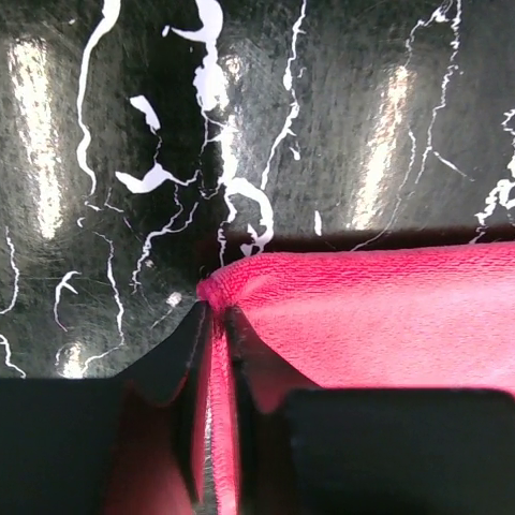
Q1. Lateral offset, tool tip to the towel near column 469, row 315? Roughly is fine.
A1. Close to 0.11 metres to the right.

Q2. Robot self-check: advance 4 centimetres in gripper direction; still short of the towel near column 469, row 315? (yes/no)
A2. No

